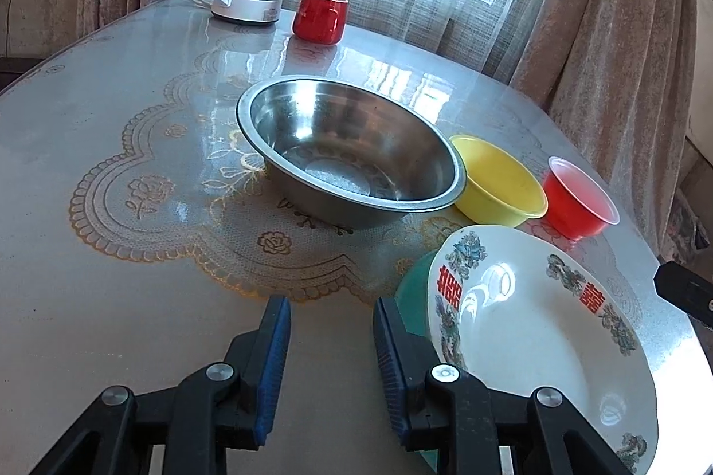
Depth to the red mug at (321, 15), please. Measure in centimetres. It's about 51.9 cm away.
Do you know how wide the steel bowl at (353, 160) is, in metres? About 0.155 m, judging by the image.
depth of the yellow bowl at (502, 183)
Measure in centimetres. Around 34.0 cm.
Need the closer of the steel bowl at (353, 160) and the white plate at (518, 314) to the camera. The nearer one is the white plate.
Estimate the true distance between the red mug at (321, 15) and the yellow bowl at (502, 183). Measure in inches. About 15.7 in.
